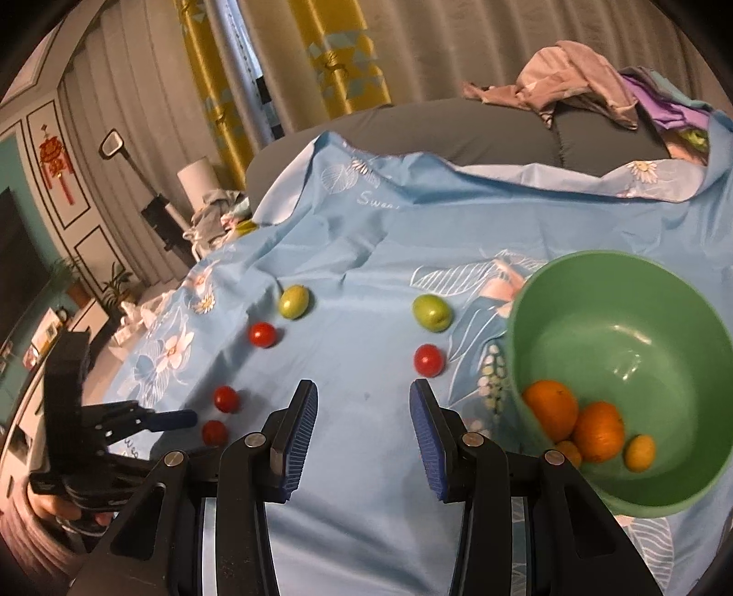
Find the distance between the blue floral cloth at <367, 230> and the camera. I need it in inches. The estimated depth of the blue floral cloth at <367, 230> from the camera is 17.2 in.
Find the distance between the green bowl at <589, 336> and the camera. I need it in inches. The estimated depth of the green bowl at <589, 336> from the camera is 7.7 in.
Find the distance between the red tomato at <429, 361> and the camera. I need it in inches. The estimated depth of the red tomato at <429, 361> from the camera is 8.9 in.
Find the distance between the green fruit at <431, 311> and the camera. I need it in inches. The estimated depth of the green fruit at <431, 311> from the camera is 10.3 in.
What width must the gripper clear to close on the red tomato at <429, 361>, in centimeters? Side to side, the width of the red tomato at <429, 361> is about 2.6 cm.
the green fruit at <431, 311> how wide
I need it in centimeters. The breadth of the green fruit at <431, 311> is about 4.2 cm.
